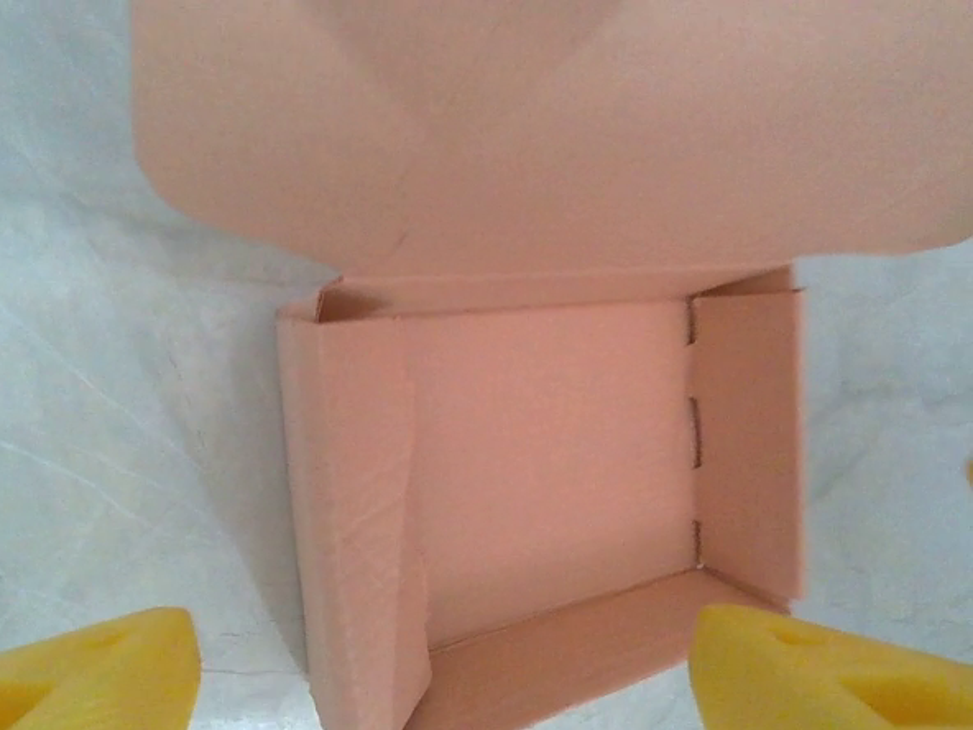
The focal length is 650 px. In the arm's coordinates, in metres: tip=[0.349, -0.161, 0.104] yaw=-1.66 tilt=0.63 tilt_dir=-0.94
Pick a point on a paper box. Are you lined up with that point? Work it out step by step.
Paper box: pixel (536, 461)
Where the gripper would land if lowered straight down: (327, 552)
Error right in the picture ≈ 0.081 m
Error up in the picture ≈ 0.008 m
Picture right, in the arm's axes = (cos(yaw), sin(yaw)) = (cos(-1.66), sin(-1.66)) = (-0.089, -0.996)
Picture up, in the arm's axes = (-sin(yaw), cos(yaw)) = (0.996, -0.089)
Move = error right × picture right + error up × picture up = 0.081 × (-0.089, -0.996) + 0.008 × (0.996, -0.089) = (0.001, -0.081) m
Goal = tip + move = (0.349, -0.161) + (0.001, -0.081) = (0.350, -0.242) m
Distance to move = √(0.001² + (-0.081)²) = 0.081 m
Lined up (within 0.02 m)? 0.081 ≥ 0.02, so no
